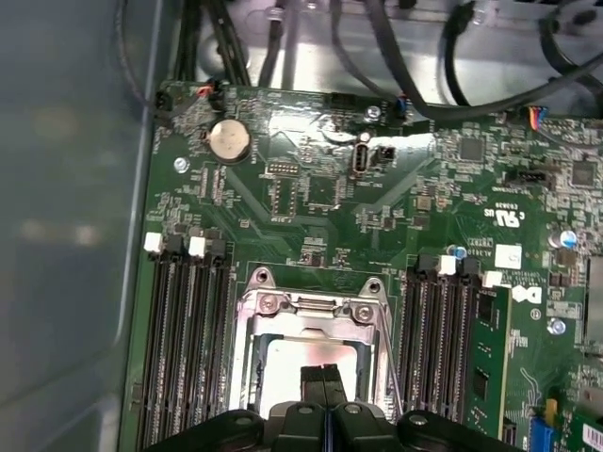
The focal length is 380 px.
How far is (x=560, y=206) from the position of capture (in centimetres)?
18.9

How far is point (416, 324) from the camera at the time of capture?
18.3cm

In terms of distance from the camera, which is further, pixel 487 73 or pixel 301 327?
pixel 487 73

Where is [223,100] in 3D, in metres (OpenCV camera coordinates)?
(-0.038, -0.065, 0.188)

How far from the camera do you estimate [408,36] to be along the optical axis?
0.680 feet

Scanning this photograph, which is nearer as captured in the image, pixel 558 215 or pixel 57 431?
pixel 57 431

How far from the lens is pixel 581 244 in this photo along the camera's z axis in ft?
0.615

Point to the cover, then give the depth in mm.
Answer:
(311,303), 180 mm

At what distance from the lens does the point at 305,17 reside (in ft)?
0.683

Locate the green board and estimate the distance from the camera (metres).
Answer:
(311, 188), 0.189 metres

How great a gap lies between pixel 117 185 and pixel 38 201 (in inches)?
1.96

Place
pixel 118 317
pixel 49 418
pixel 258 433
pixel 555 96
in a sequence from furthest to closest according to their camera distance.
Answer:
1. pixel 555 96
2. pixel 118 317
3. pixel 49 418
4. pixel 258 433

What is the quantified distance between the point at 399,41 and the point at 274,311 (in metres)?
0.162

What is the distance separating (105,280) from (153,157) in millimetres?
66

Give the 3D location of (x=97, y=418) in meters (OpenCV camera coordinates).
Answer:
(-0.092, 0.086, 0.169)

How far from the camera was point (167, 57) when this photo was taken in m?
0.200

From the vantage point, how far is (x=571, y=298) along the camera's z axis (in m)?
0.186

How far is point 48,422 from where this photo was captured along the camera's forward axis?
0.132 meters

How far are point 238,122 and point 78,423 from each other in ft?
0.492
